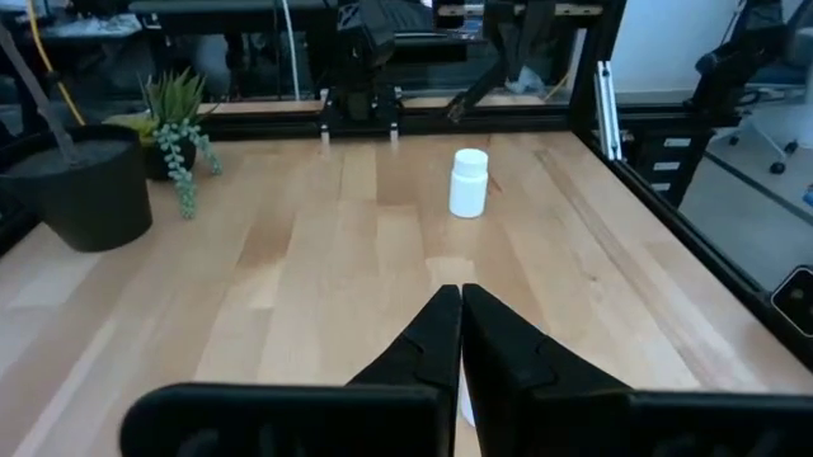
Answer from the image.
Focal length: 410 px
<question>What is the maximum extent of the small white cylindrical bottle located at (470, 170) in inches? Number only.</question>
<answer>3</answer>
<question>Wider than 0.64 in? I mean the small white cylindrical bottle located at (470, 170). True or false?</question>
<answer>True</answer>
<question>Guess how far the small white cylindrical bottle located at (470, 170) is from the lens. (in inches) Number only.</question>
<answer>17</answer>
